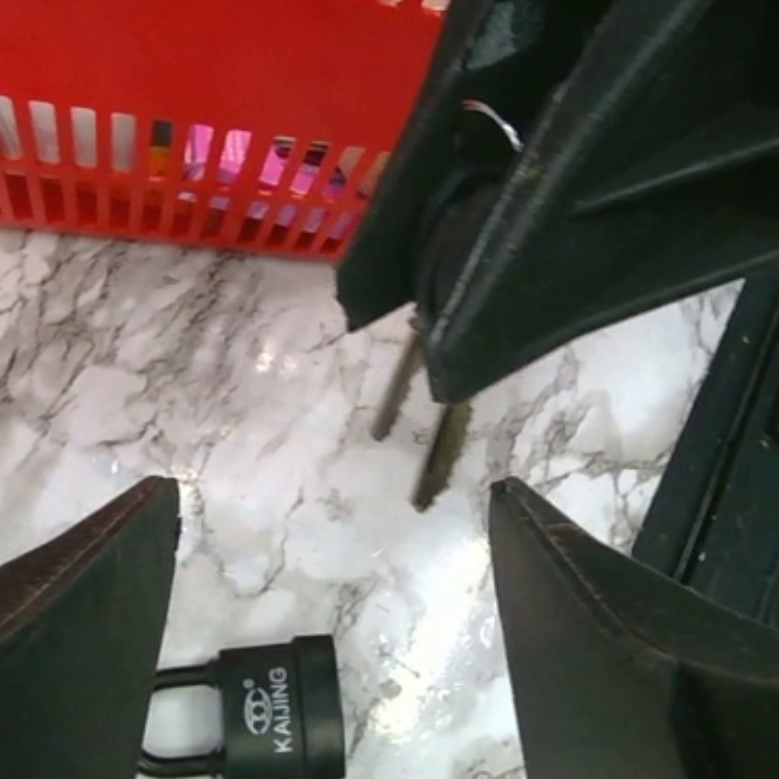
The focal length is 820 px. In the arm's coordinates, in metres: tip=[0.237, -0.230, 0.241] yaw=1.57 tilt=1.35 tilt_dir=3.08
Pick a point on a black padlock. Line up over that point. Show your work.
Black padlock: pixel (281, 696)
Spot straight below the gripper: (215, 665)
Gap right in the image ≈ 0.027 m
Gap up in the image ≈ -0.011 m
Image right, in the arm's axes = (cos(yaw), sin(yaw)) = (cos(1.57), sin(1.57)) = (0.001, 1.000)
Image up, in the arm's axes = (-sin(yaw), cos(yaw)) = (-1.000, 0.001)
Move = gap right × image right + gap up × image up = 0.027 × (0.001, 1.000) + (-0.011) × (-1.000, 0.001) = (0.011, 0.027) m
Goal = tip + move = (0.237, -0.230) + (0.011, 0.027) = (0.248, -0.203) m
Distance to move = √(0.011² + 0.027²) = 0.029 m
Already lined up (within 0.02 m)? 0.029 ≥ 0.02, so no
